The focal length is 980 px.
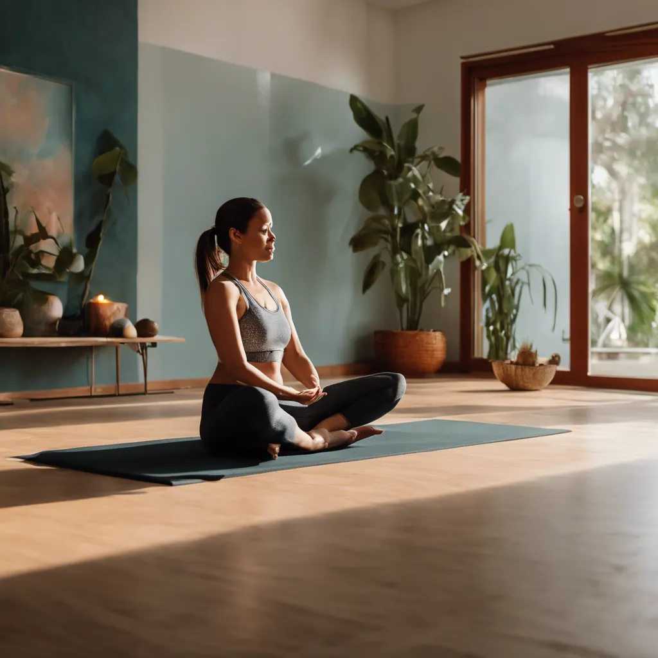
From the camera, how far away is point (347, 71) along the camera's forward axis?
7160mm

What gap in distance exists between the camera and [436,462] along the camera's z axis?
297cm

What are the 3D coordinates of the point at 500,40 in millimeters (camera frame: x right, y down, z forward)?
(1204, -2019, 6855)

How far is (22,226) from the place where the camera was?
5.06m

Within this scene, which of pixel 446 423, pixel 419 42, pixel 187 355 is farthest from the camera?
pixel 419 42

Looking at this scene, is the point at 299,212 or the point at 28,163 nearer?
the point at 28,163

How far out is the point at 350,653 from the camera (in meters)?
1.28

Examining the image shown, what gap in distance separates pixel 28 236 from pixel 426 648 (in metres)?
4.24

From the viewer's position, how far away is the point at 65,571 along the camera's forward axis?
1692mm

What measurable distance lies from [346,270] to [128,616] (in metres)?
5.80

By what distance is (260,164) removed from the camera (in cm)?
643

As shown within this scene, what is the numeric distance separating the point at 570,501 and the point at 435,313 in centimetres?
501

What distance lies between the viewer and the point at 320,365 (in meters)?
6.91

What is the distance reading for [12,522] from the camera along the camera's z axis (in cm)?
211

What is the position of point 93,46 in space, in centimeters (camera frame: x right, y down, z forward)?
(-131, -157, 545)

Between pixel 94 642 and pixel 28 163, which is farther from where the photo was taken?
pixel 28 163

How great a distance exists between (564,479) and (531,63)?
4.66m

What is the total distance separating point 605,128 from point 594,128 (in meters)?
0.08

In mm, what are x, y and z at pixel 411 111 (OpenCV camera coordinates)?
(617, -1625, 7312)

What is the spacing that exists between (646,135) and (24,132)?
372cm

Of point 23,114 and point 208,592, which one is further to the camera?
point 23,114

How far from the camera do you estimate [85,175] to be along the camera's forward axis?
541cm

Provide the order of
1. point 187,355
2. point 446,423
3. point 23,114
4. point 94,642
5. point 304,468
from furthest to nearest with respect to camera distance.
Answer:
point 187,355 > point 23,114 > point 446,423 > point 304,468 > point 94,642
